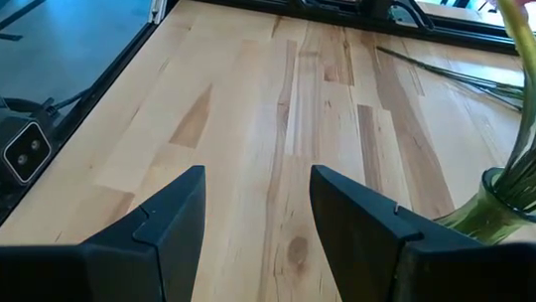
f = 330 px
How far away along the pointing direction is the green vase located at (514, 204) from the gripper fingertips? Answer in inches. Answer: 2.2
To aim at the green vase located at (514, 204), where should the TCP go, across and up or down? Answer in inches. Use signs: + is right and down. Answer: [+5.7, +1.9]
